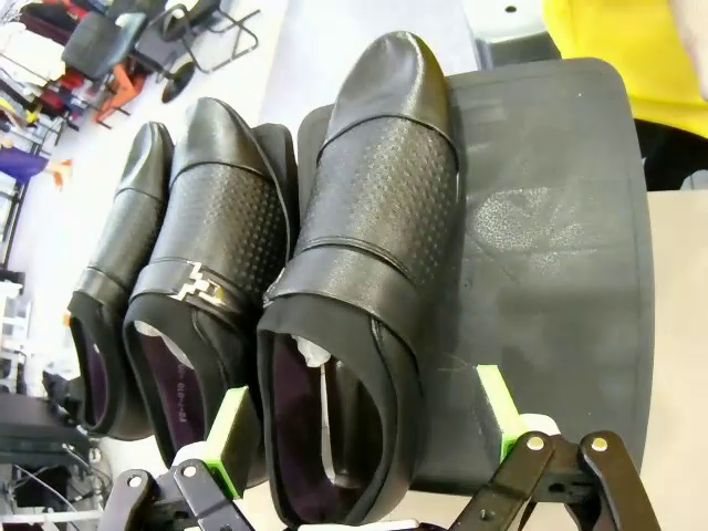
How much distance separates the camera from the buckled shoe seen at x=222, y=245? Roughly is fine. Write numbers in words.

Twenty-two centimetres.

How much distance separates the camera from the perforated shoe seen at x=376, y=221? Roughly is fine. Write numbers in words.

Seventeen centimetres.

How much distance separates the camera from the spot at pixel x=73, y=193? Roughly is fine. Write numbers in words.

Three hundred two centimetres.

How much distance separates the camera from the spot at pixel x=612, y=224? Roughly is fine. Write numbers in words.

Eighteen centimetres.

